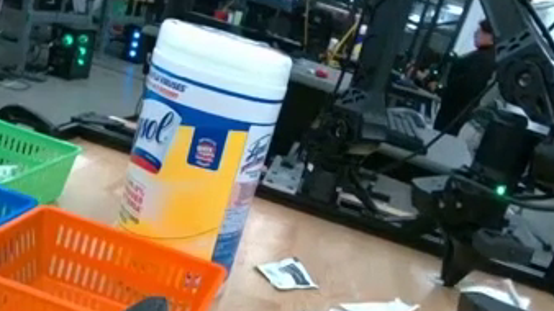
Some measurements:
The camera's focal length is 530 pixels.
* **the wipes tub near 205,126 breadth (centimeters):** 10
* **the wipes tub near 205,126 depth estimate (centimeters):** 37
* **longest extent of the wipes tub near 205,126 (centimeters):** 16
